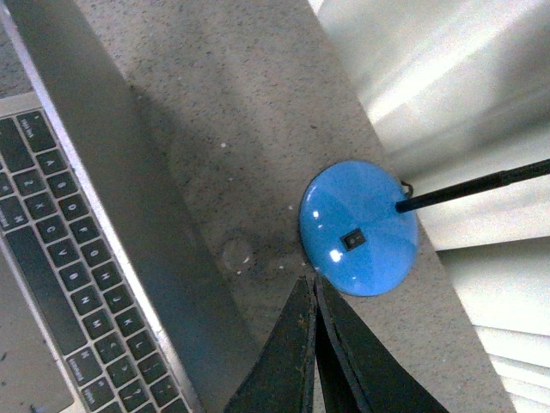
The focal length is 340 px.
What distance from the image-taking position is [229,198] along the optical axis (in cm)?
31.2

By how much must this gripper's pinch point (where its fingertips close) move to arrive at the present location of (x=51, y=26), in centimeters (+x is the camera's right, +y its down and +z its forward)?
(-9.1, -9.1, 2.5)

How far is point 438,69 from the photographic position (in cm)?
29.9

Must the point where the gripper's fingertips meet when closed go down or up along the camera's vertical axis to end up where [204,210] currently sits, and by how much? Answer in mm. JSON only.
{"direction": "up", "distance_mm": 23}

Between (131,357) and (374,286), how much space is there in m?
0.222

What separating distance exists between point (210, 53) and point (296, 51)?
10.1cm

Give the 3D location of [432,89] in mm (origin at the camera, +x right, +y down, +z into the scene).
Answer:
(146, -112, 314)

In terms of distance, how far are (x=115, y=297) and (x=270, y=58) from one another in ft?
0.909

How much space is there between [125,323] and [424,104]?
33.0cm

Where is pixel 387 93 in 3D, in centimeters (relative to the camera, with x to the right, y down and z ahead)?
(12.2, -12.8, 37.2)

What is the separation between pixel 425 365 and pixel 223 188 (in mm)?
274

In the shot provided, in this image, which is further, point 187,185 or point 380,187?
point 380,187

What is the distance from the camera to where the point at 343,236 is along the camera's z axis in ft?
1.021

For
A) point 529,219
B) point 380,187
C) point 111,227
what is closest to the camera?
point 111,227

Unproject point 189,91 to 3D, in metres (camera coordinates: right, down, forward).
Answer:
(-0.081, -0.112, 0.321)

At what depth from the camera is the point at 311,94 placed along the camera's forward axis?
0.374 meters

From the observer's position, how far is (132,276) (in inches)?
3.67

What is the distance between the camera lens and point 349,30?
39.3 centimetres

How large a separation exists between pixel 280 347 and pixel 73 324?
22.7 centimetres

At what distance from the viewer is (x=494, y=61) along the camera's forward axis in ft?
0.878

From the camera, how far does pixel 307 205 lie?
330 mm

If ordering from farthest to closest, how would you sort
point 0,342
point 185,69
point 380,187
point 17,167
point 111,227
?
1. point 380,187
2. point 185,69
3. point 17,167
4. point 0,342
5. point 111,227

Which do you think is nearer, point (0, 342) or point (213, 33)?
point (0, 342)

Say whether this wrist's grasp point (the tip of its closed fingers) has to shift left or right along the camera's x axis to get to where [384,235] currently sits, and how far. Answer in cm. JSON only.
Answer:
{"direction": "right", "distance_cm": 10.0}

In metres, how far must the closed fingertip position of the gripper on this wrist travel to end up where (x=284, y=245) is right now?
0.221

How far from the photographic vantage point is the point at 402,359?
34.3 centimetres

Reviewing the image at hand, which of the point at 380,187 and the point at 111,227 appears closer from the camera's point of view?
the point at 111,227
